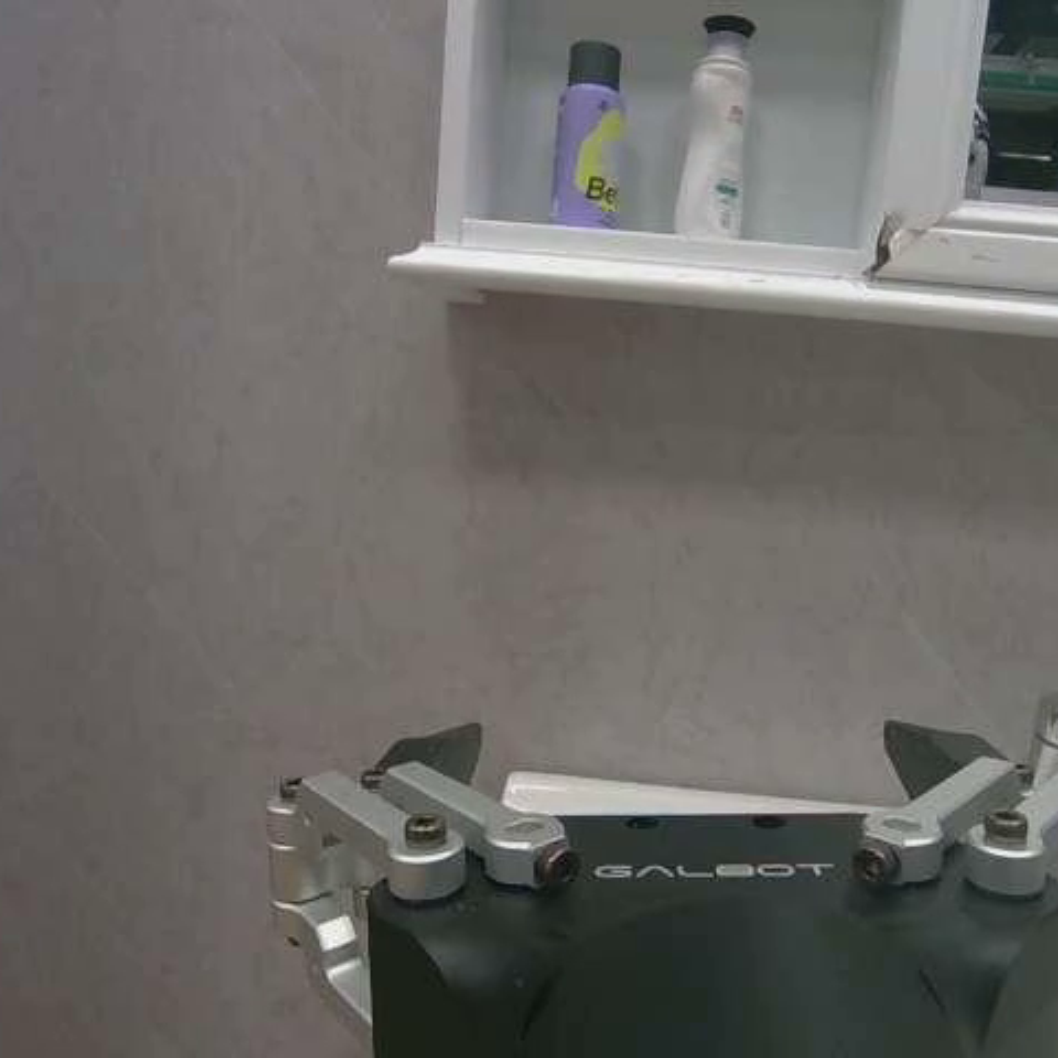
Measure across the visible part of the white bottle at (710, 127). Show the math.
Real size ≈ 3.8 cm
Edges: (688, 126), (746, 130)
Size in pixels = √((746 - 688)² + (130 - 126)²) = 58 px
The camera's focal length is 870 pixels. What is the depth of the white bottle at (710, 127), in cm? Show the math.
Depth = focal length × real size / size in pixels = 870 × 3.8 / 58 = 57.0 cm
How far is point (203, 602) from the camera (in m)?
0.704
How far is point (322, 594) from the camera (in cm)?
69.6
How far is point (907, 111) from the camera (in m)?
0.524
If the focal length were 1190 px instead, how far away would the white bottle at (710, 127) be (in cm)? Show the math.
Depth = focal length × real size / size in pixels = 1190 × 3.8 / 58 = 78.0 cm
